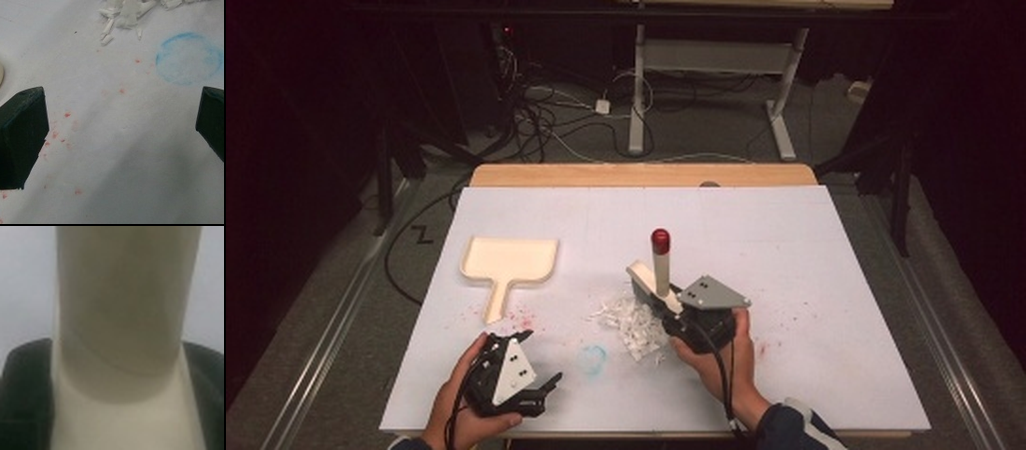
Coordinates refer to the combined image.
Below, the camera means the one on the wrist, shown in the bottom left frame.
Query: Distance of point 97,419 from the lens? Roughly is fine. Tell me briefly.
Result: Approximately 9 cm.
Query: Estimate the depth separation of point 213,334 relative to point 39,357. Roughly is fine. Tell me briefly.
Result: About 17 cm further away.
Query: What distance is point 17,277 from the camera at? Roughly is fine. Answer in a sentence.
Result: The depth is 28 cm.
